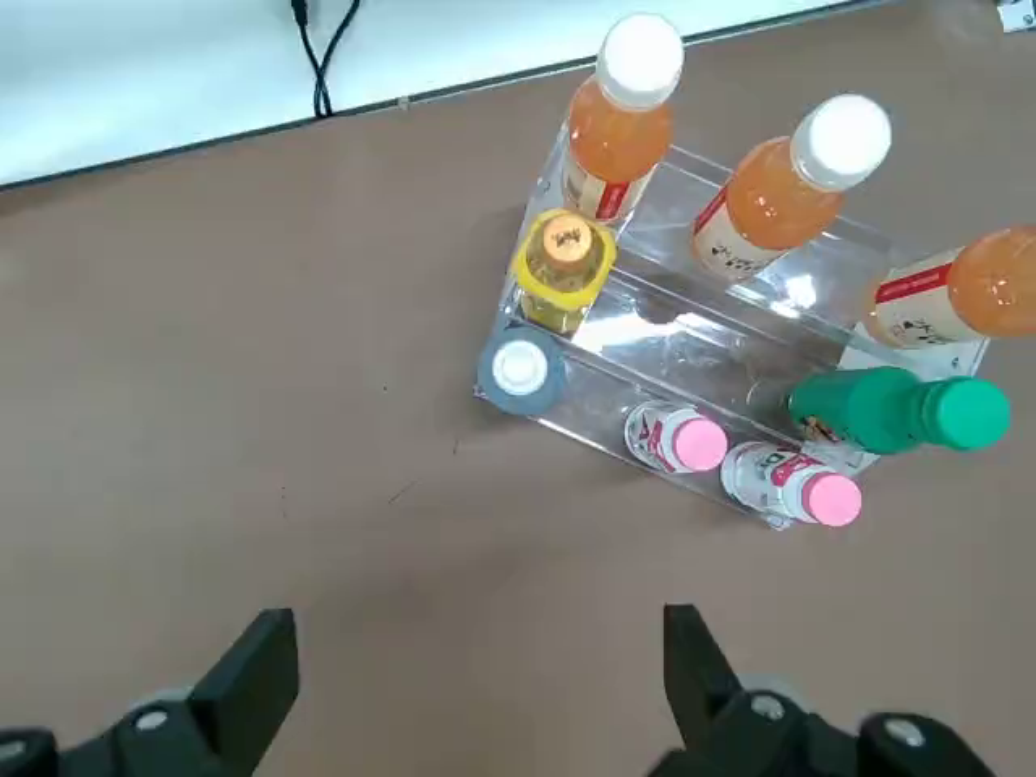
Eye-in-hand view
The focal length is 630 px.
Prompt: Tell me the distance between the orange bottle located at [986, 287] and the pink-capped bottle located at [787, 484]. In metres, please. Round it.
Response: ~0.21 metres.

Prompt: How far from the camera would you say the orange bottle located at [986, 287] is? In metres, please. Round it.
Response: ~0.35 metres.

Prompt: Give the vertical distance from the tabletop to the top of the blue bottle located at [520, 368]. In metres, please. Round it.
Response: ~0.22 metres.

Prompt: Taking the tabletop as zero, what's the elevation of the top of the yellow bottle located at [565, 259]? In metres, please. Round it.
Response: ~0.31 metres.

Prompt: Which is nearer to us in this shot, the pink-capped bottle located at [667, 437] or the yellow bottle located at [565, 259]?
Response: The yellow bottle.

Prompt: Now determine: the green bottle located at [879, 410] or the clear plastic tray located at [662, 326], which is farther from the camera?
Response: The clear plastic tray.

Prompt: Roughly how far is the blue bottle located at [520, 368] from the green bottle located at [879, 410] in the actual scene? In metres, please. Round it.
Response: ~0.25 metres.

